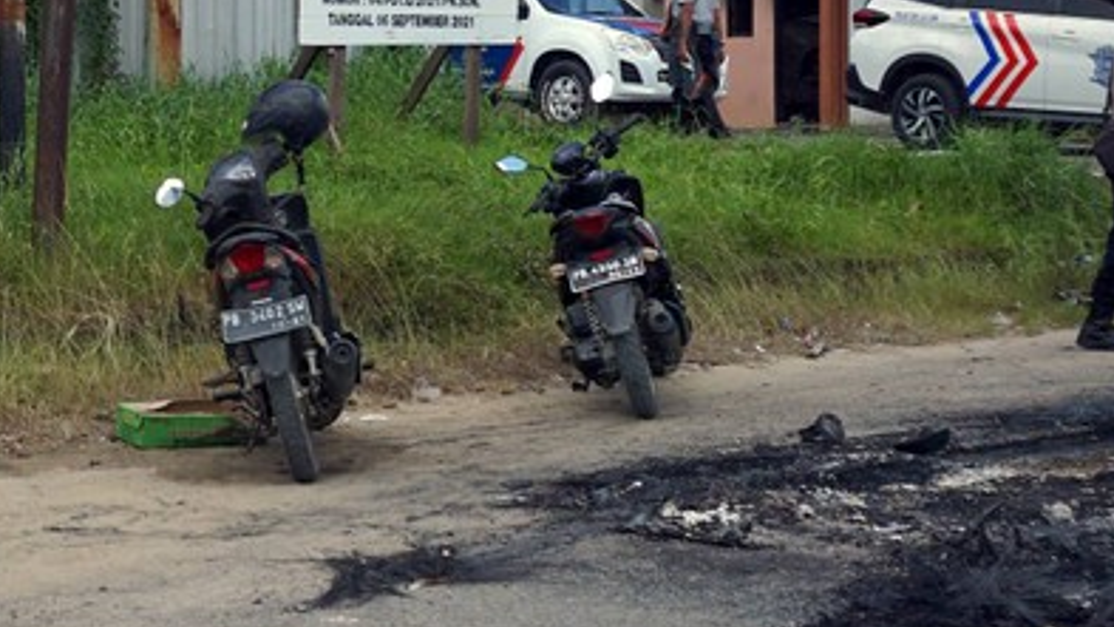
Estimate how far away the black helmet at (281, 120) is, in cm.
787.9
